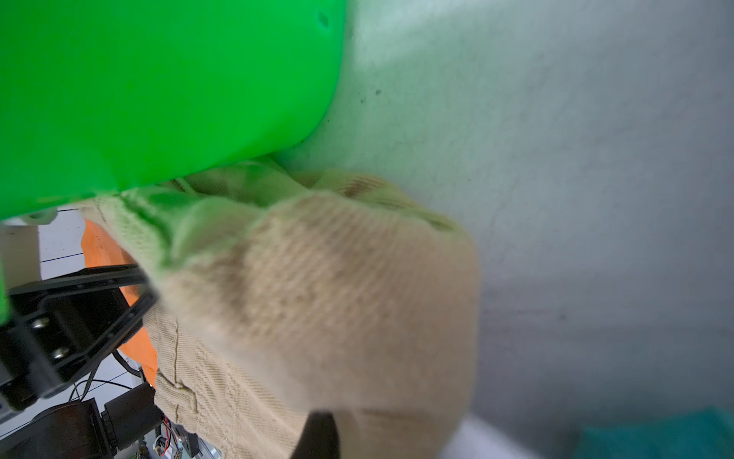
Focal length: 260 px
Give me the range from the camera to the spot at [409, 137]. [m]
~0.08 m

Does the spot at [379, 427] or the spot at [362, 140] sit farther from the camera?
the spot at [362, 140]

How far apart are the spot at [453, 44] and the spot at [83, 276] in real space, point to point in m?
~0.23 m

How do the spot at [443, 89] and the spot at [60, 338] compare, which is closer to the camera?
the spot at [443, 89]

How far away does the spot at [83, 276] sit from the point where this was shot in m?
~0.16 m

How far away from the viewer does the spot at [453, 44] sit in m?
~0.07 m

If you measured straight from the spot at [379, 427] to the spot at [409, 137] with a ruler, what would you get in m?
~0.08 m

